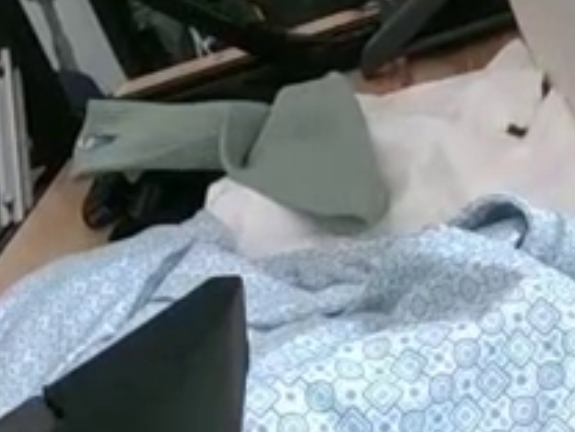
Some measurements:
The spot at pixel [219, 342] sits 3.6 inches from the camera.
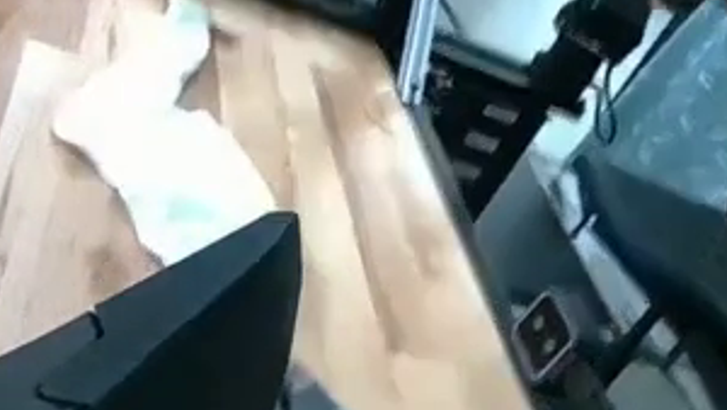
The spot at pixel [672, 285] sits 48.5 inches from the camera.
